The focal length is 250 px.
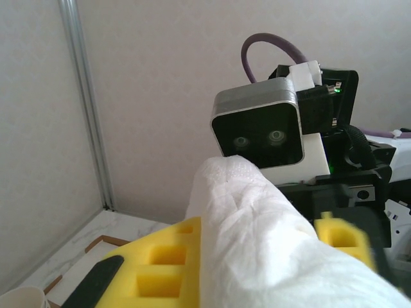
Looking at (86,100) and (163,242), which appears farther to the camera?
(86,100)

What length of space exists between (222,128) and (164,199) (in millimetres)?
819

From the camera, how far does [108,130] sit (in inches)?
33.89

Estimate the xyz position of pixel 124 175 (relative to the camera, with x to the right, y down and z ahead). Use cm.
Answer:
(-29.3, 8.1, 92.4)

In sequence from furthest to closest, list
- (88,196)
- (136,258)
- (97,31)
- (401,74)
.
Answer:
(88,196), (97,31), (401,74), (136,258)

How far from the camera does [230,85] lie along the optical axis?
2.186ft

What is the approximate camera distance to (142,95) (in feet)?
2.504

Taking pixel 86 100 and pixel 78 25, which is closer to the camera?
pixel 78 25

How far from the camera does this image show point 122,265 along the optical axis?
0.199 feet

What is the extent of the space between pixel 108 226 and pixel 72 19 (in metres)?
0.646

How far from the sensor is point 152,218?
0.916m

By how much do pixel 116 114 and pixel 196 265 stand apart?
2.716ft

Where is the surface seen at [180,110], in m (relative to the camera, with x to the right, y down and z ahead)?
(-0.072, -0.127, 0.744)

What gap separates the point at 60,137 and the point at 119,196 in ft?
1.089

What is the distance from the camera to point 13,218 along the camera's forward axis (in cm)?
63.5

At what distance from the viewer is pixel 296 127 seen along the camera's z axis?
0.117m

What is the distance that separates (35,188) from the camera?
0.687m
